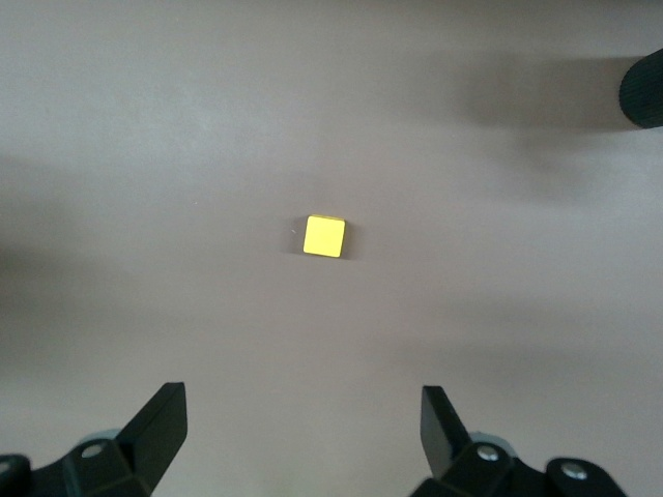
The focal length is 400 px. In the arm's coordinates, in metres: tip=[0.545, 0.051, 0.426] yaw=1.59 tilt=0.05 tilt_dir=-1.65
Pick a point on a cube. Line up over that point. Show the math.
Cube: pixel (323, 236)
Where the gripper would land: (339, 258)
Error right in the image: about -0.020 m
Error up in the image: about 0.036 m
Image right, in the arm's axes = (cos(yaw), sin(yaw)) = (cos(1.59), sin(1.59)) = (-0.019, 1.000)
Image up, in the arm's axes = (-sin(yaw), cos(yaw)) = (-1.000, -0.019)
Move = error right * image right + error up * image up = -0.020 * (-0.019, 1.000) + 0.036 * (-1.000, -0.019) = (-0.036, -0.021) m
Goal = tip + move = (0.545, 0.051) + (-0.036, -0.021) = (0.509, 0.030) m
Length of the move = sqrt((-0.036)^2 + (-0.021)^2) = 0.042 m
Lined up before moving (within 0.02 m)? 0.042 >= 0.02, so no
